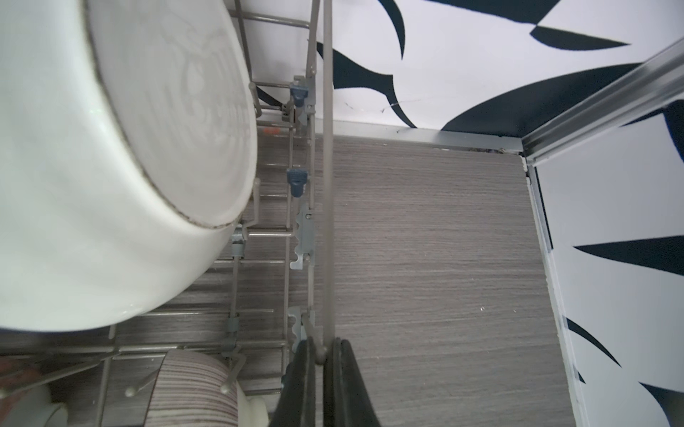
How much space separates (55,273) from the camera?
6.8 centimetres

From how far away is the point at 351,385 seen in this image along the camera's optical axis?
0.069 meters

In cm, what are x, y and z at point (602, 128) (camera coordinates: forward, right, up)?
(29.5, 33.7, 10.0)

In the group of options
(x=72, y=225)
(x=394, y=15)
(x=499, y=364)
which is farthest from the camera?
(x=499, y=364)

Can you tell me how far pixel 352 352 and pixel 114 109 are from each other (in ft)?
0.326

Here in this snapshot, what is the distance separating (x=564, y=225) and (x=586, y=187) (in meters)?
0.054

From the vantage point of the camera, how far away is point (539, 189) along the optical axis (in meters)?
0.374

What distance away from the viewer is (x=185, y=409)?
129 mm

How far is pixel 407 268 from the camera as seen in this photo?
274mm

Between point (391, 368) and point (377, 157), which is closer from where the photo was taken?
point (391, 368)

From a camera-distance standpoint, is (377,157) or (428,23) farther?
(377,157)

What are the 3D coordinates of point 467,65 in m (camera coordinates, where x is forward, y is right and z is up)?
(0.247, 0.144, 0.145)

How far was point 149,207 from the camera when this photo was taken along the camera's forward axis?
0.076 m

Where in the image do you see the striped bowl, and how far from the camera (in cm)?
(192, 388), 13.6 cm

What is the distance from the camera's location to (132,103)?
0.069 meters

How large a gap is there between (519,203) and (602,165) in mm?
97

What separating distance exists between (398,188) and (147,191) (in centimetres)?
26.7

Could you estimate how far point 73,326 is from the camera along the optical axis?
0.276 ft
